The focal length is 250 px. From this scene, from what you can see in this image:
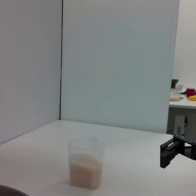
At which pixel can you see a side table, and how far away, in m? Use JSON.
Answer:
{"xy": [193, 103], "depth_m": 1.742}

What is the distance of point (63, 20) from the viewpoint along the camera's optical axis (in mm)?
921

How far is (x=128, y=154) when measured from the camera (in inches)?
24.97

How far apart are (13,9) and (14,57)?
12.7 cm

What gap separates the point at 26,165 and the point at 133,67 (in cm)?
48.2

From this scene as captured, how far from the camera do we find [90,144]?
1.613 feet

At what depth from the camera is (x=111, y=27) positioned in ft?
2.83

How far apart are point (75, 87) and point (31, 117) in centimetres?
21.8

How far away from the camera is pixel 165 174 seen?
1.749 ft

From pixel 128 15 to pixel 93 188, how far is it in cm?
59.3

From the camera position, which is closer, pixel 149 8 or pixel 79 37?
pixel 149 8

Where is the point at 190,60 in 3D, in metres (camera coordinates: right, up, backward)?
(0.919, 0.376, -2.475)

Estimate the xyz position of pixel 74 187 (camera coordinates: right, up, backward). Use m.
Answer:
(-0.044, -0.166, -0.463)

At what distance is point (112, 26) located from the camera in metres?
0.86

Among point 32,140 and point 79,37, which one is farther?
point 79,37

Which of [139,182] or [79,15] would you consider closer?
[139,182]

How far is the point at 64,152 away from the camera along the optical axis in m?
0.63

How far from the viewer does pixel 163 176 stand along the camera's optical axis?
1.719 feet
